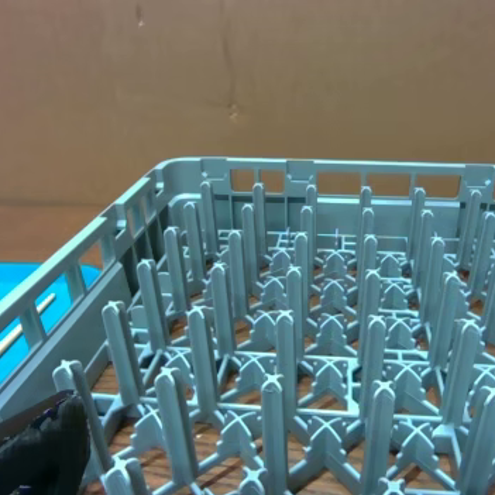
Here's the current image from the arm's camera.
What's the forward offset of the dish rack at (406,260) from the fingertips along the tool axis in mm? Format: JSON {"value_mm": 350}
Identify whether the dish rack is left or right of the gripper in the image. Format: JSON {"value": "right"}
